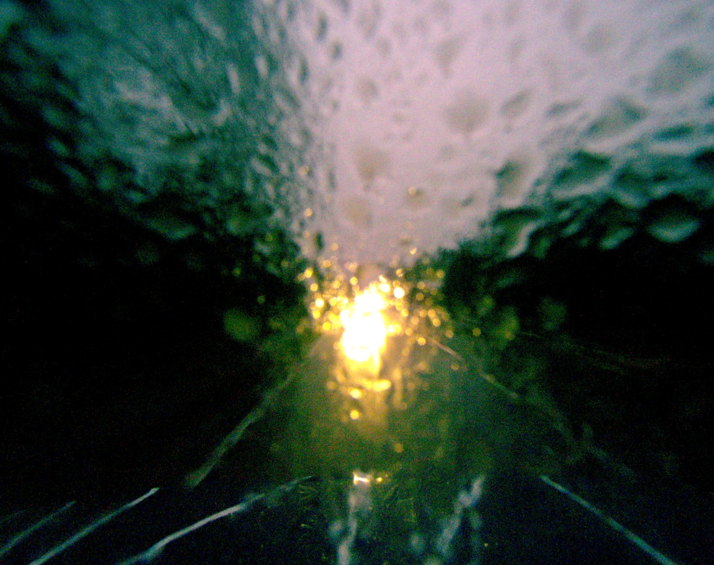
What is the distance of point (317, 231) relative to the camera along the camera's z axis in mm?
18568

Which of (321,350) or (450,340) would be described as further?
(450,340)

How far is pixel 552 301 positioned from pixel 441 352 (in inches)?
564

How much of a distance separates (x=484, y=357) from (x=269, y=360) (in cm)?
557

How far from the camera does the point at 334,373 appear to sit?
7.61 metres

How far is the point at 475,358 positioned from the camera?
8667mm

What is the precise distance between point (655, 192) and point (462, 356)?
69.0ft

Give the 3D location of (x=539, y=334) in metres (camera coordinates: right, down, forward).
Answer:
(7.02, 1.99, 13.30)

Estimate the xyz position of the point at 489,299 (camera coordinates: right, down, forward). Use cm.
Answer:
(1282, 159, 3370)

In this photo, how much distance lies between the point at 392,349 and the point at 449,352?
172 cm

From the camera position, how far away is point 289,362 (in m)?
9.37

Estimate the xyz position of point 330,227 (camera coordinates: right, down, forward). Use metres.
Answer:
(-1.49, -3.08, 19.91)

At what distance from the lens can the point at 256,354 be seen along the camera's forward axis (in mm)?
10841

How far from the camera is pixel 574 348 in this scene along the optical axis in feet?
30.9

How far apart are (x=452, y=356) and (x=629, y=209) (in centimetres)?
2447

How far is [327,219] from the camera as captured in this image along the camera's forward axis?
65.9 feet

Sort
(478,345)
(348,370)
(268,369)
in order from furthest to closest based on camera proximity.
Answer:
(478,345) > (268,369) > (348,370)

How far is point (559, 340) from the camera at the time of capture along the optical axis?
11.4 meters

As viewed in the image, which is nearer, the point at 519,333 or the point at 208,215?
the point at 519,333

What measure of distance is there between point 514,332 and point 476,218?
122ft

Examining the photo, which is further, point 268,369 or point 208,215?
point 208,215

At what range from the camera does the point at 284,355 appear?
33.0 ft

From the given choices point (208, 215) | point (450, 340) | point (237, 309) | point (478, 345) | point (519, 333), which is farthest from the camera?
point (237, 309)
